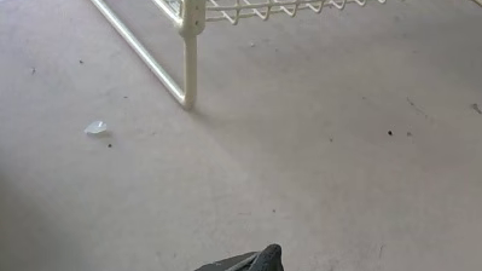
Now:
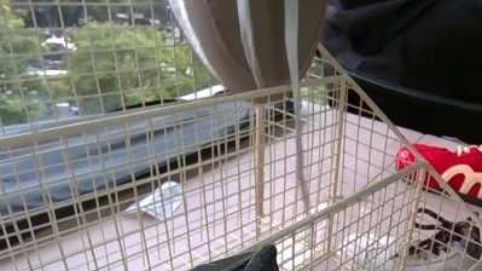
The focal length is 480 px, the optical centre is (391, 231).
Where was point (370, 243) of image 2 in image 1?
out of view
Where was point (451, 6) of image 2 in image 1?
out of view
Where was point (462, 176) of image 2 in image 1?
out of view
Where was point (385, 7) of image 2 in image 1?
out of view
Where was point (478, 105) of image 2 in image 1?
out of view
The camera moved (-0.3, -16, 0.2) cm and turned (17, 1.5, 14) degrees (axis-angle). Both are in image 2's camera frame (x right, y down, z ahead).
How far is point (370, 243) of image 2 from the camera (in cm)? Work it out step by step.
Same point in image 1: out of view, so can't triangulate
Depth by eye: about 39.0 cm
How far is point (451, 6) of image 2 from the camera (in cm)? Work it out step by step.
Same point in image 1: out of view, so can't triangulate
Depth by eye: about 87.3 cm
